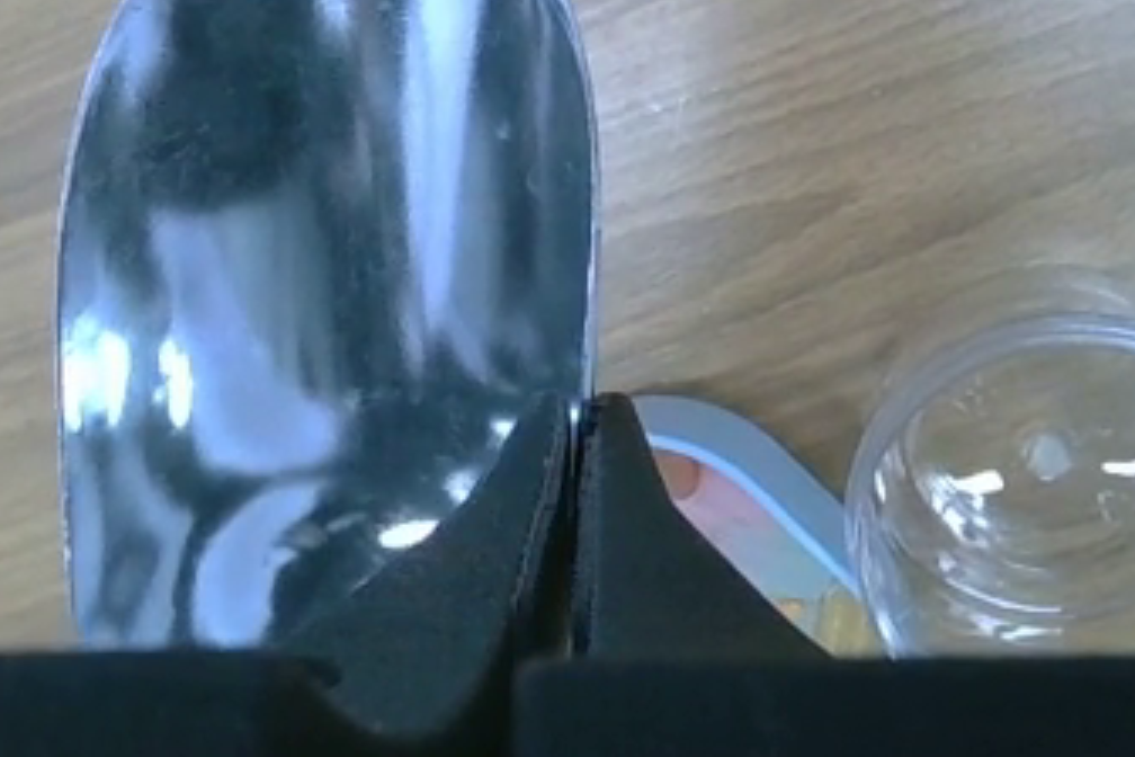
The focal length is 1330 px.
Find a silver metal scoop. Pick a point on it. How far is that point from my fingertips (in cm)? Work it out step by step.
Where the fingertips would meet: at (580, 430), depth: about 14.9 cm
Silver metal scoop: at (329, 272), depth: about 13.5 cm
Ahead = object depth - fingertip depth = 13.5 - 14.9 = -1.4 cm
Right of the fingertips: about -2.5 cm
Down from the fingertips: about -1.8 cm
Total distance = sqrt(ahead^2 + right^2 + down^2) = sqrt((-1.4)^2 + (-2.5)^2 + (-1.8)^2) = 3.4 cm
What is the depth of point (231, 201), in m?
0.134
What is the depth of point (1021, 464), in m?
0.298
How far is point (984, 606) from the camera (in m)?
0.305
